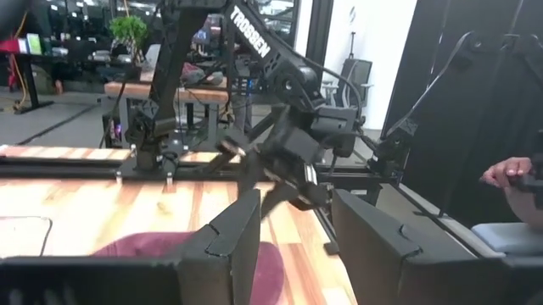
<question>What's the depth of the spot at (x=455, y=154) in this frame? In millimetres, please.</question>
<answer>It's roughly 2195 mm from the lens.</answer>
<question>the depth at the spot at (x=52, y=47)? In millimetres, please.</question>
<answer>3732 mm or so.</answer>
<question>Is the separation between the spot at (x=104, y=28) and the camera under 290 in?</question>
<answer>Yes</answer>
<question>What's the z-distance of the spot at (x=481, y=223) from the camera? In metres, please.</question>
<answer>1.965 m.</answer>
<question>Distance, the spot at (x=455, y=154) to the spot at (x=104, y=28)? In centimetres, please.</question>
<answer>Estimated: 478.8 cm.</answer>
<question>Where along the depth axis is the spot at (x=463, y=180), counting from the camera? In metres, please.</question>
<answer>That's 2.124 m.</answer>
